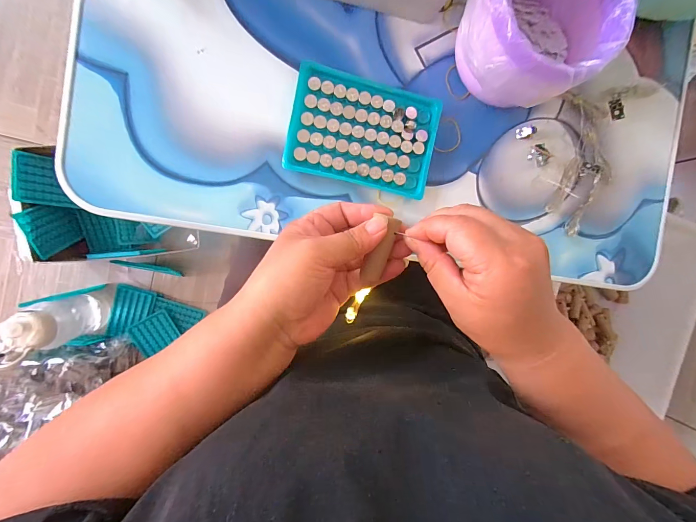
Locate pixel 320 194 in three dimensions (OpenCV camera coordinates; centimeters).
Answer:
(-2.5, -6.1, 28.3)

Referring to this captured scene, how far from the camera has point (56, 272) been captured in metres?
0.72

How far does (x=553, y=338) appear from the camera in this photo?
0.645 ft

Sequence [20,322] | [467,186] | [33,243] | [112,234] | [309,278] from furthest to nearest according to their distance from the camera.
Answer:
[112,234] > [33,243] > [20,322] > [467,186] > [309,278]

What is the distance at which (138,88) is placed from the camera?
0.26m

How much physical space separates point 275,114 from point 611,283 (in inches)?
15.24

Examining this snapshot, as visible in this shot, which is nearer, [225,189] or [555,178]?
[225,189]

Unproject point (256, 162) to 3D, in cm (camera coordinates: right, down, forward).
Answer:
(-8.1, -8.7, 27.4)

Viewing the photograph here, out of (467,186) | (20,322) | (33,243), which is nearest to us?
(467,186)

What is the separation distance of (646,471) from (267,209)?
0.35 meters

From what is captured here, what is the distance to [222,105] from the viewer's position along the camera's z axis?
0.881ft

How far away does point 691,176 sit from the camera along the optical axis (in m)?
0.84

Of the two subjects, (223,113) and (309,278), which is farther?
(223,113)

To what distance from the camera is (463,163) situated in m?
0.30

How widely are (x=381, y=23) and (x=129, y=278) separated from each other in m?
0.77

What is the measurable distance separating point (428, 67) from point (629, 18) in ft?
0.48

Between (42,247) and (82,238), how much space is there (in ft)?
0.21

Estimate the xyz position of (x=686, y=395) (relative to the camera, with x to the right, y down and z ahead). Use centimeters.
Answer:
(83.1, 33.0, 76.0)

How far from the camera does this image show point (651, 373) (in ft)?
1.84

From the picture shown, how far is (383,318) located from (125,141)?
0.868 ft

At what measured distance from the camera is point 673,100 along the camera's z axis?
1.079ft

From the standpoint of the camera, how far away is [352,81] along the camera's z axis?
277 millimetres
